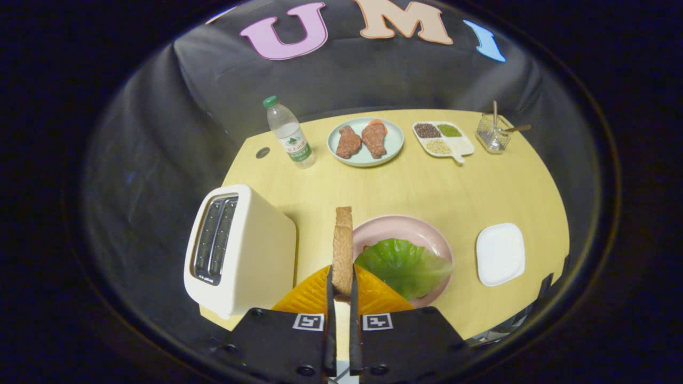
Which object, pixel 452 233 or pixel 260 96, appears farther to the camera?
pixel 260 96

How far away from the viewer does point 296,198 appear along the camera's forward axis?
0.413 m

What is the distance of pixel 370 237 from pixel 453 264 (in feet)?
0.539

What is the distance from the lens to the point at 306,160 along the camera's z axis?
17.26 inches

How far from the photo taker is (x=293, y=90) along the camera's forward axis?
21.50 inches

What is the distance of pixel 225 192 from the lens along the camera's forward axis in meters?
0.233

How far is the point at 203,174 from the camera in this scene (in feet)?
1.894

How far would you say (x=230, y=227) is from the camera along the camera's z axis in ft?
0.682

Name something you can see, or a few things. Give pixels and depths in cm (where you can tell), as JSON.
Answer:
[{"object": "cream toaster", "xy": [240, 250], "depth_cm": 17.7}, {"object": "pale wooden table", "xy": [427, 187], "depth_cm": 36.6}, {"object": "small glass jar", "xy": [492, 133]}, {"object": "pale green plate", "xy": [365, 142], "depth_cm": 45.2}, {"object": "divided dish", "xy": [442, 139], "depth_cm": 41.5}, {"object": "leafy greens", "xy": [403, 264], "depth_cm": 25.9}]

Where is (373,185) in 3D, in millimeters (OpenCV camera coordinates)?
(63, -36, 396)

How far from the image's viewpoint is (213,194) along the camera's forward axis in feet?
0.778

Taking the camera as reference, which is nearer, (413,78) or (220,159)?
(413,78)

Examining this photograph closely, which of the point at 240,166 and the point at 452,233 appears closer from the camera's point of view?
the point at 452,233

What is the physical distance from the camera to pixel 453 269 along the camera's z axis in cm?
23.0

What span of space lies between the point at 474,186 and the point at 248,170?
0.665 metres

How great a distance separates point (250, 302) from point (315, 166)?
1.304 ft

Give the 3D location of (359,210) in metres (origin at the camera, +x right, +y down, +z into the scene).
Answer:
(0.030, 0.029, 0.365)

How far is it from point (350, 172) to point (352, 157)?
53 millimetres
